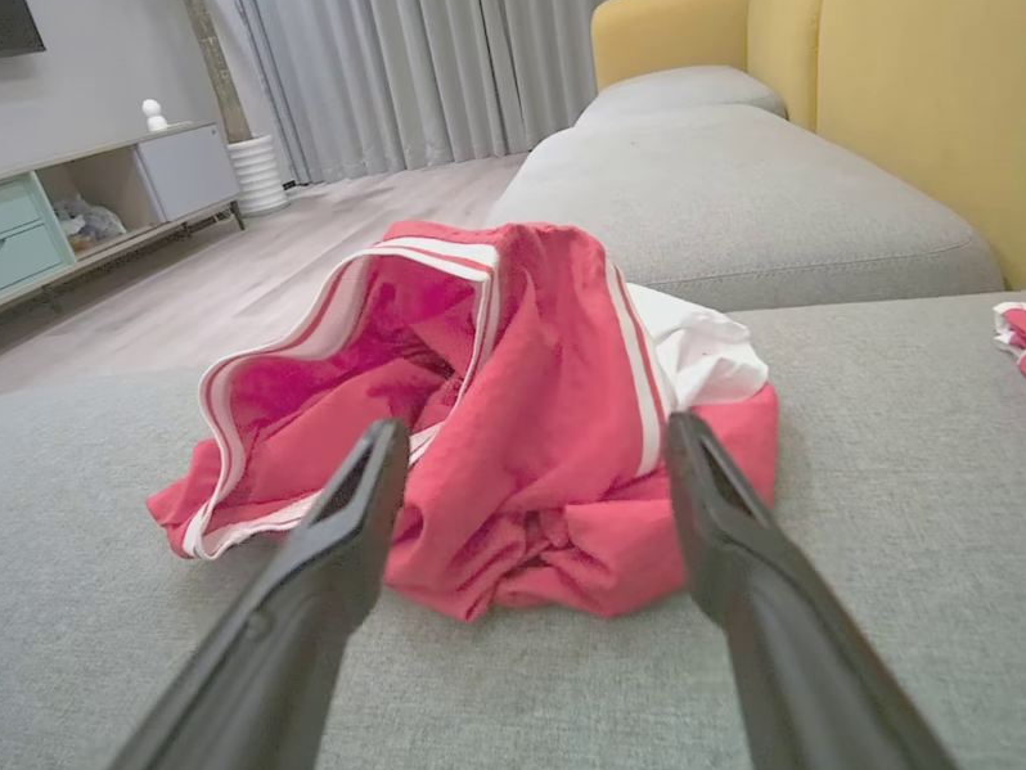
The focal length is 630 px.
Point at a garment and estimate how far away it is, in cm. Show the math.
Pixel: (502, 411)
Opposite edges: (435, 609), (523, 223)
Apparent size = √((523 - 435)² + (609 - 223)²) = 396 px
Real size ≈ 13.2 cm
Distance = focal length × real size / apparent size = 630 × 13.2 / 396 = 21.0 cm
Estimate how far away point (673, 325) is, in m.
0.288
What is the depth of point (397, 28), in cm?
348.3
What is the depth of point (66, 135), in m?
2.469
